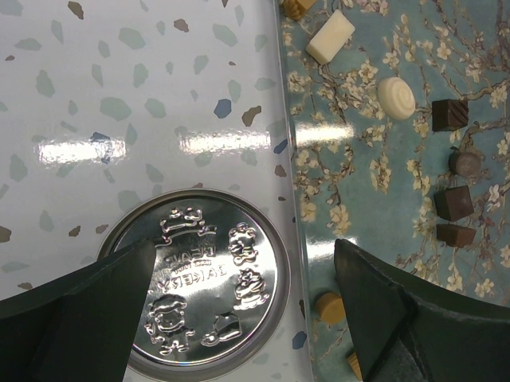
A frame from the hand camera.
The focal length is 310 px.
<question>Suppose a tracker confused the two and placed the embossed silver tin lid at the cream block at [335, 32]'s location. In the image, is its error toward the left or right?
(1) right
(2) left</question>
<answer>(1)</answer>
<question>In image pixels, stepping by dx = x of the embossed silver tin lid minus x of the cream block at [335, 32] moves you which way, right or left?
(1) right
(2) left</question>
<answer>(2)</answer>
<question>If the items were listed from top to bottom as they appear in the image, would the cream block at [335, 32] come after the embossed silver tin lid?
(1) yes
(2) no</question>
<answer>(2)</answer>
